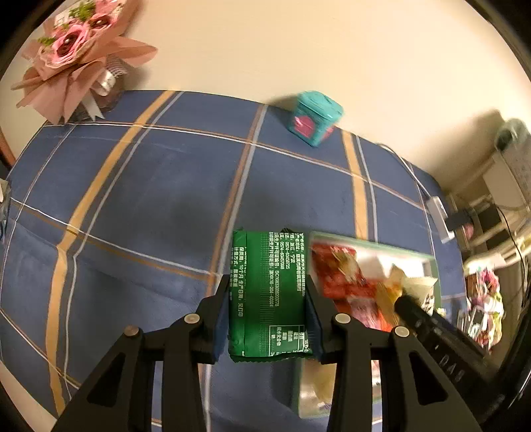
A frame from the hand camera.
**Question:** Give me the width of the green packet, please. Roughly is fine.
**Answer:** 39 millimetres

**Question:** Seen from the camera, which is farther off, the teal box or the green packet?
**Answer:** The teal box

